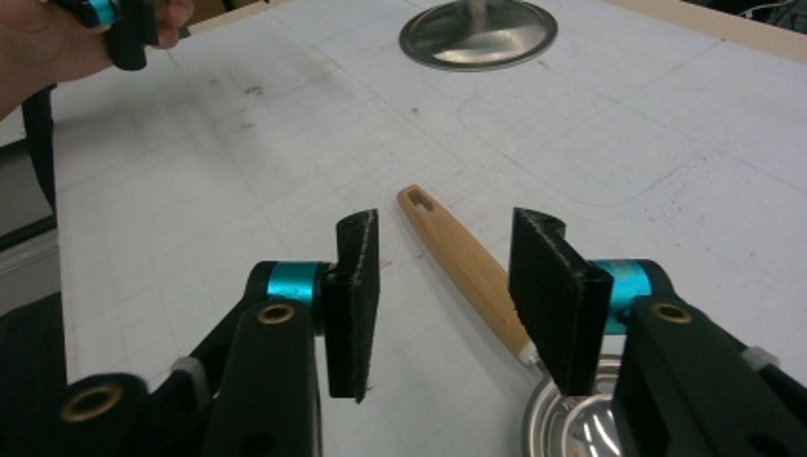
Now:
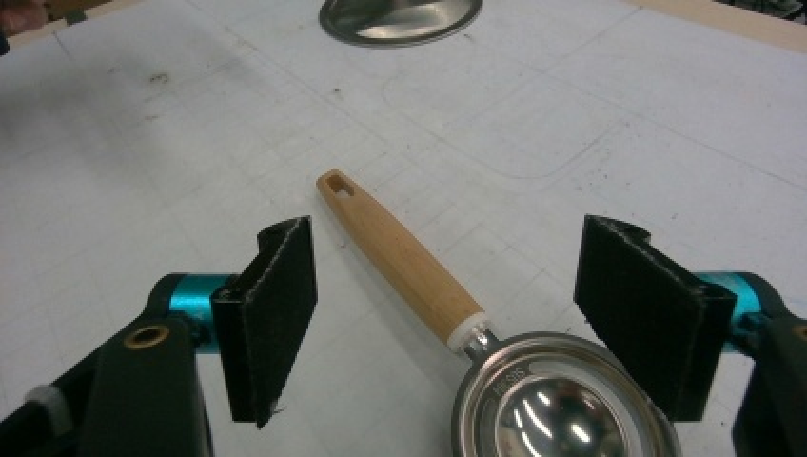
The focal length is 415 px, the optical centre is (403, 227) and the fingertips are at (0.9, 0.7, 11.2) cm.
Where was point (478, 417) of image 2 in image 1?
[547, 427]
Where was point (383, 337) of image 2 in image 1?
[455, 344]
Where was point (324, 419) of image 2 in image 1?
[400, 413]
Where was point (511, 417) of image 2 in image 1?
[580, 430]
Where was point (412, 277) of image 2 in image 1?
[487, 290]
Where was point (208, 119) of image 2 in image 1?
[297, 130]
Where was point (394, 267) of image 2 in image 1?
[471, 280]
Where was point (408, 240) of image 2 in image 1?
[484, 256]
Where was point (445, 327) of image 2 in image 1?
[518, 340]
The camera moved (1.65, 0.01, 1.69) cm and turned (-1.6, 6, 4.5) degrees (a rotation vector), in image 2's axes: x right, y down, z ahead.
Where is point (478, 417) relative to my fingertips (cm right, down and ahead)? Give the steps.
Same point in image 1: (547, 427)
Lens distortion: small
Without the rotation = (547, 427) rotated by (1.6, -6, -4.5) degrees = (512, 397)
Disparity in x = 512 − 478 = 34 px
Pixels from centre = 512 − 403 = 109 px
Depth = (focal length × move right − pixels from centre × move ahead) / disparity = (415 × 1.65 − 109 × 1.69) / 34 = (684.75 − 184.21) / 34 = 500.54 / 34 = 14.7 cm
Right of the camera = (x − centre x) × depth / focal length = (478 − 403) × 14.7 / 415 = 2.7 cm
Down from the camera = (y − centre y) × depth / focal length = (417 − 227) × 14.7 / 415 = 6.7 cm
From the fingertips = (right, down, depth) − fingertips = (2.7, 6.7, 14.7) − (0.9, 0.7, 11.2) = (1.8, 6.0, 3.5) cm
Would closing now pinch that exact spot? no
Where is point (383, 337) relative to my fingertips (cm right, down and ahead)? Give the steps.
Same point in image 1: (455, 344)
Lens distortion: small
Without the rotation = (455, 344) rotated by (1.6, -6, -4.5) degrees = (419, 328)
Disparity in x = 419 − 383 = 36 px
Pixels from centre = 419 − 403 = 16 px
Depth = (focal length × move right − pixels from centre × move ahead) / disparity = (415 × 1.65 − 16 × 1.69) / 36 = (684.75 − 27.04) / 36 = 657.71 / 36 = 18.3 cm
Right of the camera = (x − centre x) × depth / focal length = (383 − 403) × 18.3 / 415 = -0.9 cm
Down from the camera = (y − centre y) × depth / focal length = (337 − 227) × 18.3 / 415 = 4.9 cm
From the fingertips = (right, down, depth) − fingertips = (-0.9, 4.9, 18.3) − (0.9, 0.7, 11.2) = (-1.8, 4.2, 7.1) cm
Would closing now pinch that exact spot? no
